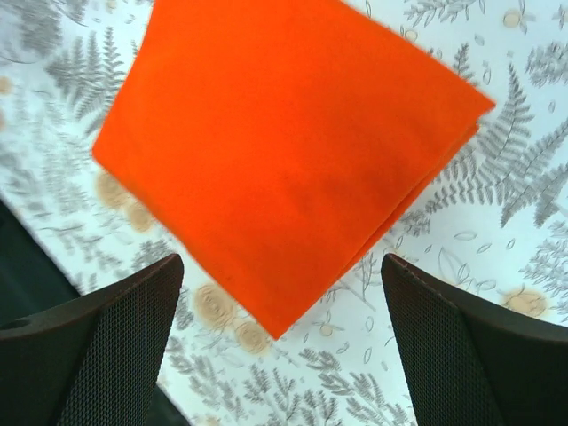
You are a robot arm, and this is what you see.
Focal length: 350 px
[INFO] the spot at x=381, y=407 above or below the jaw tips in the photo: Below.
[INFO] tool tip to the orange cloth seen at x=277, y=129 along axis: 12.0 centimetres.
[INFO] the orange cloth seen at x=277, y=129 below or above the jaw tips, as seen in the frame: Above.
